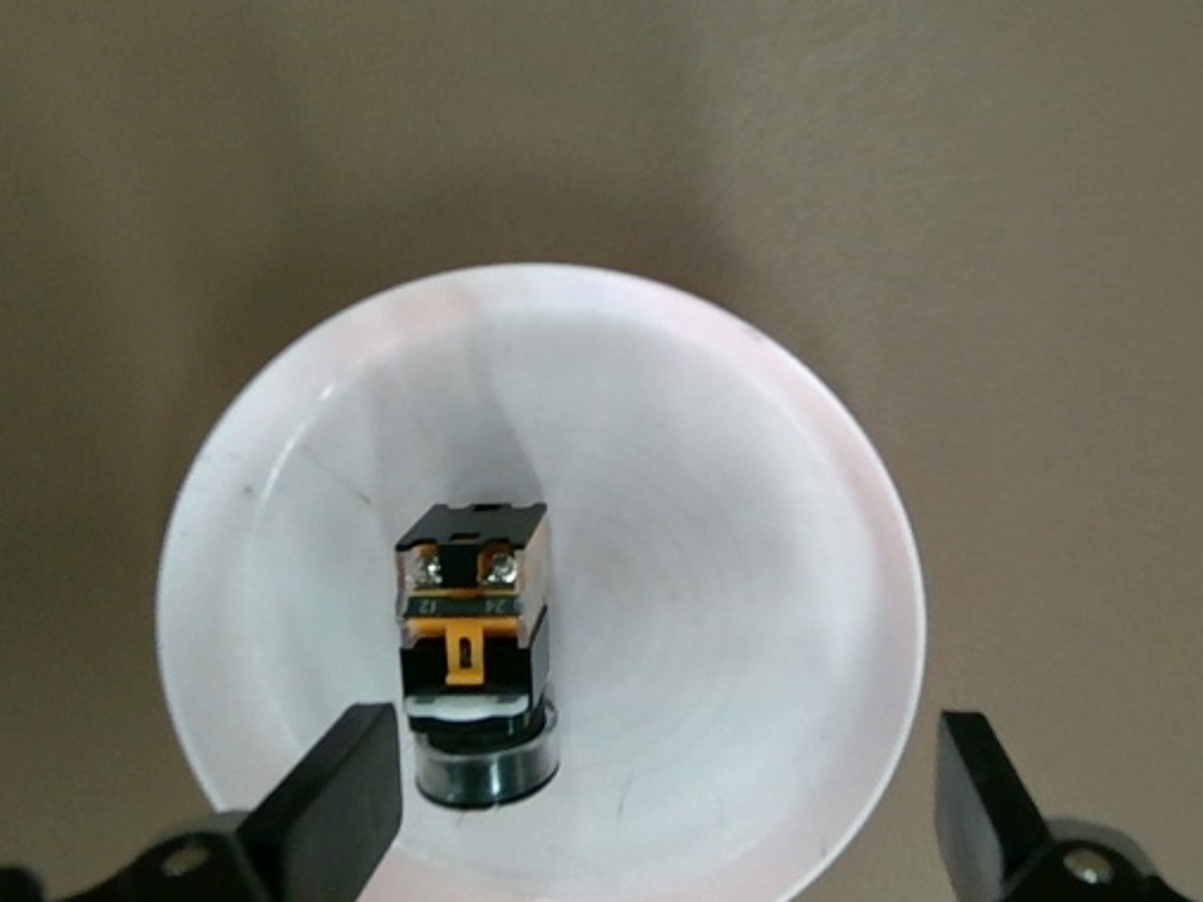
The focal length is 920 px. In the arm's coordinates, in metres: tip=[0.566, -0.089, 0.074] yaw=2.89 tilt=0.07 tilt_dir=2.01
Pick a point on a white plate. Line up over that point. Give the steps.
White plate: pixel (740, 621)
Going straight down, the gripper lands at: (679, 585)
Offset right in the picture ~ 0.015 m
Offset up in the picture ~ -0.011 m
Picture right, in the arm's axes = (cos(yaw), sin(yaw)) = (cos(2.89), sin(2.89)) = (-0.969, 0.249)
Picture up, in the arm's axes = (-sin(yaw), cos(yaw)) = (-0.249, -0.969)
Move = offset right * picture right + offset up * picture up = 0.015 * (-0.969, 0.249) + (-0.011) * (-0.249, -0.969) = (-0.012, 0.014) m
Goal = tip + move = (0.566, -0.089) + (-0.012, 0.014) = (0.554, -0.075) m
Length of the move = sqrt((-0.012)**2 + 0.014**2) = 0.018 m
Lined up to begin with (within 0.02 m)? 0.018 < 0.02, so yes
